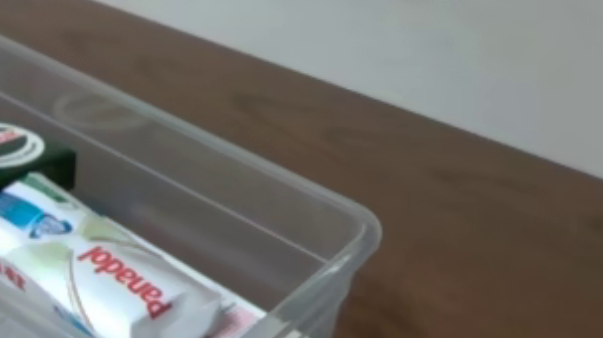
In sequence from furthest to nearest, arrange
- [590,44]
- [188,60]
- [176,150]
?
1. [188,60]
2. [590,44]
3. [176,150]

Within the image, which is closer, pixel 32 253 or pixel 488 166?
pixel 32 253

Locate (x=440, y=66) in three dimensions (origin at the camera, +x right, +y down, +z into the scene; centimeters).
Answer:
(13.3, -9.7, 60.1)

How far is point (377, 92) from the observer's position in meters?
0.643

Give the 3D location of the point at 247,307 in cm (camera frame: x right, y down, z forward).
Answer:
(-2.5, 6.7, 31.7)

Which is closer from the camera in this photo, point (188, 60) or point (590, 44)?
point (590, 44)

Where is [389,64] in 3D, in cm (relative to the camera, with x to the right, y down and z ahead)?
(8.7, -10.1, 62.6)

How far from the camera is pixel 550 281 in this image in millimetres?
418

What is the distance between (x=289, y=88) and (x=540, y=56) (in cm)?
23.9

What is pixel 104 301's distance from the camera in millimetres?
273

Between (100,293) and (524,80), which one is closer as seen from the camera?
(100,293)

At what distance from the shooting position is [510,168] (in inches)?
22.01

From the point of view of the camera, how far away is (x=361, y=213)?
0.281m

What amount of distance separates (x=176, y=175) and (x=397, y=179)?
0.710 ft

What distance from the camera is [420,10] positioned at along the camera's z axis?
0.591m

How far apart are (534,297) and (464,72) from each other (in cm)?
25.9

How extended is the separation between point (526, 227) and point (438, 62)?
19.6 centimetres

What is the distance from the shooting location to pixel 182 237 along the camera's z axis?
1.186ft

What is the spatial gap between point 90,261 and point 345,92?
40.3 cm

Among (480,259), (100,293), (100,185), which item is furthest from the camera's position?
(480,259)

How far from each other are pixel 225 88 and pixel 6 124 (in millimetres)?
261

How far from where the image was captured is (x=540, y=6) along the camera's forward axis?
1.763 feet

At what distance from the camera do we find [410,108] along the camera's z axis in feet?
2.073
